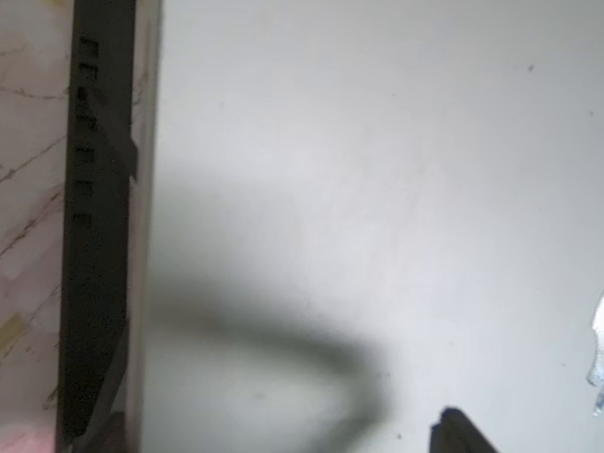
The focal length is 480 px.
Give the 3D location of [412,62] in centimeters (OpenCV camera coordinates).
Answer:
(2.3, -3.2, 9.8)

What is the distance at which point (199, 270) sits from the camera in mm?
80

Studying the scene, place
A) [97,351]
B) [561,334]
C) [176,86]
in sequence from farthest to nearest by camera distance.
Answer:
[97,351] > [561,334] > [176,86]

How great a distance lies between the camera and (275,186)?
0.085 m

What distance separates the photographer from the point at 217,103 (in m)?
0.077

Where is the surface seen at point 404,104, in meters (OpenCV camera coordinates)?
(0.021, -0.024, 0.099)

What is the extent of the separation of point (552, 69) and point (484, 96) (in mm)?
29

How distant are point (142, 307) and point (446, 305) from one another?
0.068 meters

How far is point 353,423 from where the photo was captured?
0.102 meters

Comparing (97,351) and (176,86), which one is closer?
(176,86)

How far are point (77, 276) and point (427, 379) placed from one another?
159 millimetres

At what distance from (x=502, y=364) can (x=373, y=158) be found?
6.5 cm

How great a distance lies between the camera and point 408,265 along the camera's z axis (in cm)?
10.5

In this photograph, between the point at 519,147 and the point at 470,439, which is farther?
the point at 519,147

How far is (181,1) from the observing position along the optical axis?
0.072m

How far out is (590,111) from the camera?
13.8 cm

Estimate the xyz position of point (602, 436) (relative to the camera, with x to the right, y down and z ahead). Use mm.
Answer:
(95, 61, 166)

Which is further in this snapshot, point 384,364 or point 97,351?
point 97,351

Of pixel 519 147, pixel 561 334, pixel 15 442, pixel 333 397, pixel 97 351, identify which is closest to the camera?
pixel 333 397

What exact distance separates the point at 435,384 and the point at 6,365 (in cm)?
16.8

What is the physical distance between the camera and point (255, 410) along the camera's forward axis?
0.089 m

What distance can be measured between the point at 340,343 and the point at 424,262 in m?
0.026

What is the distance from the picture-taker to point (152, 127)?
0.073m
